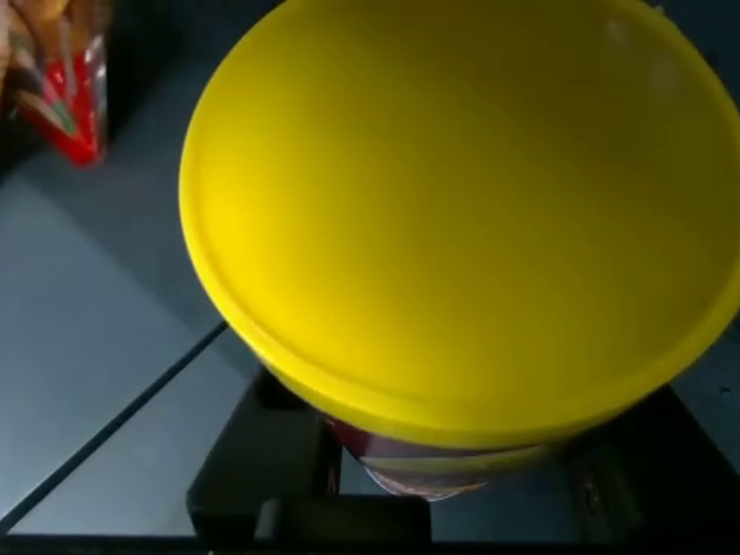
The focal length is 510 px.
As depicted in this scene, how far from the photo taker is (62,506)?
0.827ft

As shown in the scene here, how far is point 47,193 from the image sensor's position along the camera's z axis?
358mm

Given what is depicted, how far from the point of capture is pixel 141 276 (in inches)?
12.68

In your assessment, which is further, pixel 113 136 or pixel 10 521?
pixel 113 136

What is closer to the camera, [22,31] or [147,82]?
[22,31]

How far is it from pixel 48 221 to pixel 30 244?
19 mm

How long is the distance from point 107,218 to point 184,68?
13.9cm

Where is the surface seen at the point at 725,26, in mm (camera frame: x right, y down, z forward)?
(116, -82, 159)

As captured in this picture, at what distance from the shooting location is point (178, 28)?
39.6 cm

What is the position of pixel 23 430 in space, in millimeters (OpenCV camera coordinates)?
(-177, 79, 272)

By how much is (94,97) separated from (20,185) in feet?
0.285

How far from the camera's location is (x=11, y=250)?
0.334 m

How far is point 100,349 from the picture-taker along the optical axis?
0.297 metres

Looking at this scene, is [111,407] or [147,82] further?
[147,82]

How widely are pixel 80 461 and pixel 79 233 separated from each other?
0.148m

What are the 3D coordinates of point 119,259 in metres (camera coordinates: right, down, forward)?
(-0.156, -0.011, 0.329)

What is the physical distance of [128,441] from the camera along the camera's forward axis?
268 mm

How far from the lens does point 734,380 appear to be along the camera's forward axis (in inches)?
9.84

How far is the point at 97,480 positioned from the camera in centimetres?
25.8

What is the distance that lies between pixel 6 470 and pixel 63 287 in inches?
4.18

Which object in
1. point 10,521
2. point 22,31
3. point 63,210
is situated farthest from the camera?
point 63,210

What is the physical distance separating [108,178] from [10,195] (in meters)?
0.063

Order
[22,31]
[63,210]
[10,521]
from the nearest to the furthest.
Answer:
1. [10,521]
2. [22,31]
3. [63,210]
